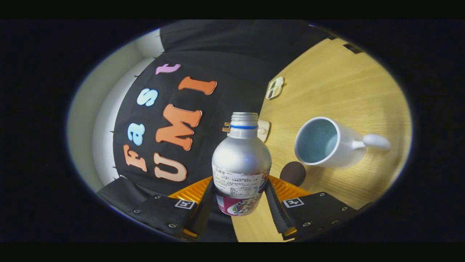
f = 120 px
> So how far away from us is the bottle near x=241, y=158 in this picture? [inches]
3.9 inches.
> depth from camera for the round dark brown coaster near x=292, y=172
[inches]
10.6 inches.
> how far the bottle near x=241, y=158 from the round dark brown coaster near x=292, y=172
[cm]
23.8 centimeters.
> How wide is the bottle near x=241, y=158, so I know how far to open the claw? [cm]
5.7 centimeters.
